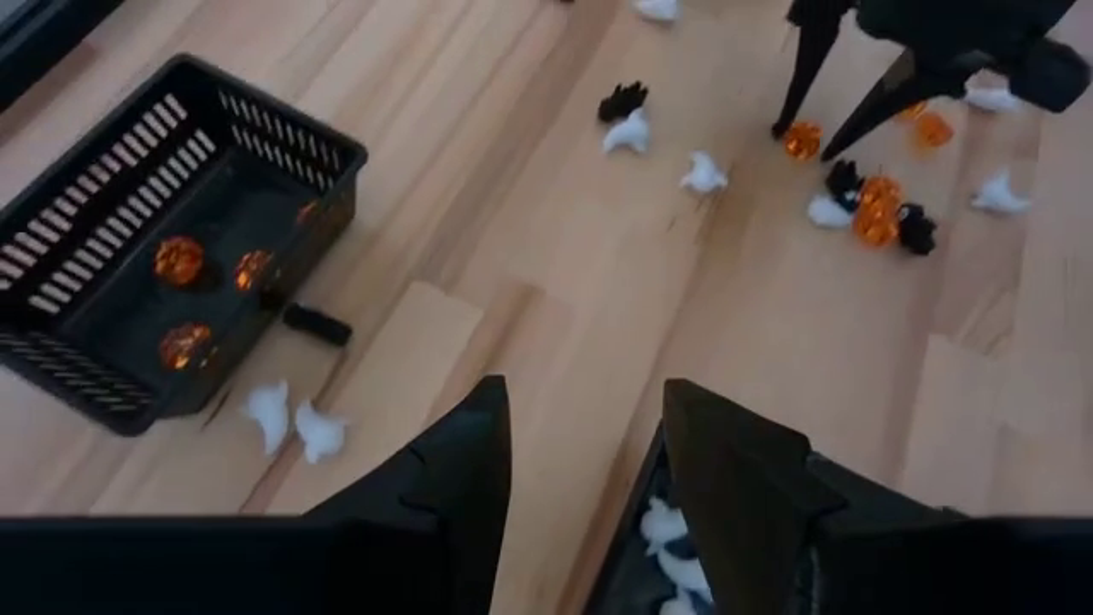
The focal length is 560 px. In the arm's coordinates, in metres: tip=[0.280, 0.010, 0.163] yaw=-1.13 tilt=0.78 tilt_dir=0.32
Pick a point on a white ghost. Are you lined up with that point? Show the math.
White ghost: at (320, 429)
Where the gripper would land, going straight down: (532, 500)
Offset right in the picture ~ -0.101 m
Offset up in the picture ~ 0.030 m
Picture right, in the arm's axes = (cos(yaw), sin(yaw)) = (cos(-1.13), sin(-1.13)) = (0.427, -0.904)
Picture up, in the arm's axes = (-sin(yaw), cos(yaw)) = (0.904, 0.427)
Move = offset right * picture right + offset up * picture up = -0.101 * (0.427, -0.904) + 0.030 * (0.904, 0.427) = (-0.016, 0.104) m
New position = tip + move = (0.280, 0.010) + (-0.016, 0.104) = (0.264, 0.114) m
Distance to move = sqrt((-0.016)**2 + 0.104**2) = 0.105 m
Lined up (within 0.02 m)? 0.105 >= 0.02, so no
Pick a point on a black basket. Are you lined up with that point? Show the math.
Black basket: at (207, 163)
Where the gripper would land, going straight down: (532, 500)
Offset right in the picture ~ -0.183 m
Offset up in the picture ~ 0.174 m
Picture right, in the arm's axes = (cos(yaw), sin(yaw)) = (cos(-1.13), sin(-1.13)) = (0.427, -0.904)
Picture up, in the arm's axes = (-sin(yaw), cos(yaw)) = (0.904, 0.427)
Move = offset right * picture right + offset up * picture up = -0.183 * (0.427, -0.904) + 0.174 * (0.904, 0.427) = (0.079, 0.240) m
New position = tip + move = (0.280, 0.010) + (0.079, 0.240) = (0.359, 0.250) m
Distance to move = sqrt(0.079**2 + 0.240**2) = 0.253 m
Lined up (within 0.02 m)? 0.253 >= 0.02, so no
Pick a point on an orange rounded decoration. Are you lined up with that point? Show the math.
Orange rounded decoration: at (803, 135)
Where the gripper would land, going straight down: (532, 500)
Offset right in the picture ~ 0.170 m
Offset up in the picture ~ 0.222 m
Picture right, in the arm's axes = (cos(yaw), sin(yaw)) = (cos(-1.13), sin(-1.13)) = (0.427, -0.904)
Picture up, in the arm's axes = (-sin(yaw), cos(yaw)) = (0.904, 0.427)
Move = offset right * picture right + offset up * picture up = 0.170 * (0.427, -0.904) + 0.222 * (0.904, 0.427) = (0.273, -0.059) m
New position = tip + move = (0.280, 0.010) + (0.273, -0.059) = (0.553, -0.049) m
Distance to move = sqrt(0.273**2 + (-0.059)**2) = 0.279 m
Lined up (within 0.02 m)? 0.279 >= 0.02, so no
